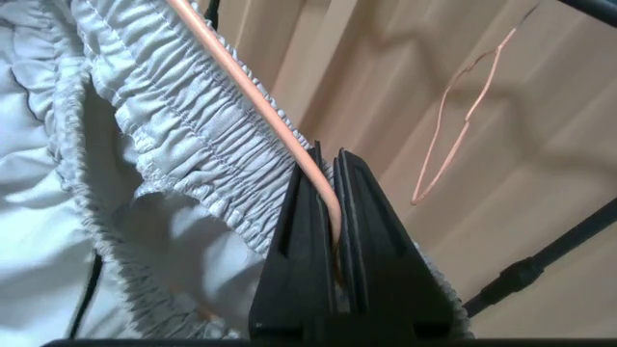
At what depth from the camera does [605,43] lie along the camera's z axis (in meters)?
0.461

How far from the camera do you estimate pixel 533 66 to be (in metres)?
0.530

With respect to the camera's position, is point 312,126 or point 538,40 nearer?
point 538,40

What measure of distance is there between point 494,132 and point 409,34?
254 mm

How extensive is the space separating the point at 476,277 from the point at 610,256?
0.775 feet

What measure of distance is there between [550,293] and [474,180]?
0.282 metres

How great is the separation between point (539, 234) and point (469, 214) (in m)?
0.127

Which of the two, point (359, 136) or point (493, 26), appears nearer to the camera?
point (493, 26)

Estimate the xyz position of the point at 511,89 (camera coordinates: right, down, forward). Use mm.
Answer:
(379, -158, 562)

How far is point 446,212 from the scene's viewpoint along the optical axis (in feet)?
2.306

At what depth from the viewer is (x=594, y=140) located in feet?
1.618

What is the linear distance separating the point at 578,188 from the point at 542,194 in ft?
0.176

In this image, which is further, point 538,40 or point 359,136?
point 359,136

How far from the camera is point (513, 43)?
53.5cm

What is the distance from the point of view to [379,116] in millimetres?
694

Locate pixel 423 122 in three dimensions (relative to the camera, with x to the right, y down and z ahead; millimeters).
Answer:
(251, -111, 656)

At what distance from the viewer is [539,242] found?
0.604 m

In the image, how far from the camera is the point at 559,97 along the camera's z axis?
0.514 metres

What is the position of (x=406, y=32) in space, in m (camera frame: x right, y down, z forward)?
(0.196, -0.278, 0.598)

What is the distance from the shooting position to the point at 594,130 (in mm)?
489

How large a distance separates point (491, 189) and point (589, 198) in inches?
5.97
